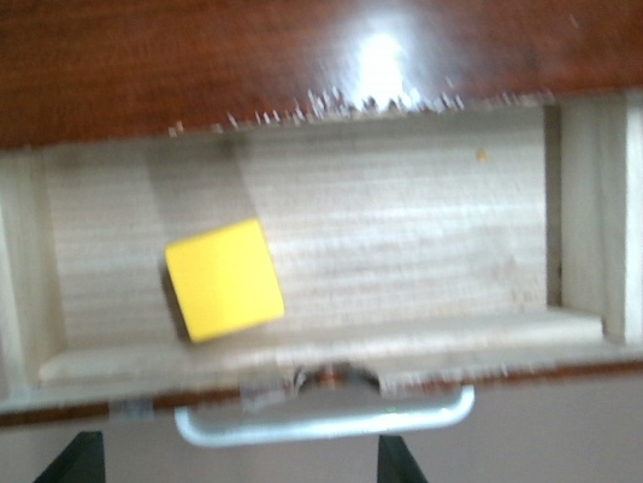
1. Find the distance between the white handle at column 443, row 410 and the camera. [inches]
Somewhere near 10 inches.
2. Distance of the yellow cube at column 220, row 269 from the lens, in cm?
Close to 23 centimeters.
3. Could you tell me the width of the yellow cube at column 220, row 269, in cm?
That'd be about 5 centimeters.
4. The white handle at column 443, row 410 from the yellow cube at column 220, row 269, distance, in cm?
Roughly 15 centimeters in a straight line.
